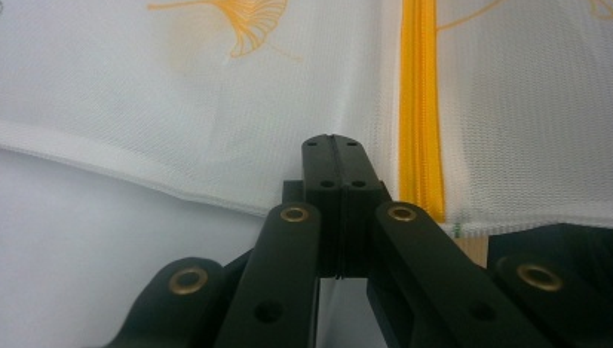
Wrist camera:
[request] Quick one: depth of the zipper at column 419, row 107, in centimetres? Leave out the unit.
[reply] 10.4
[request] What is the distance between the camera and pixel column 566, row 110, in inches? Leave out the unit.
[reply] 4.1
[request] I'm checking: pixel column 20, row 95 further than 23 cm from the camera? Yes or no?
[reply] no
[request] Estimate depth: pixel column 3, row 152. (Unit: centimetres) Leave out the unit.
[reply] 11.3
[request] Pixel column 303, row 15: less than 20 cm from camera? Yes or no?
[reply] yes
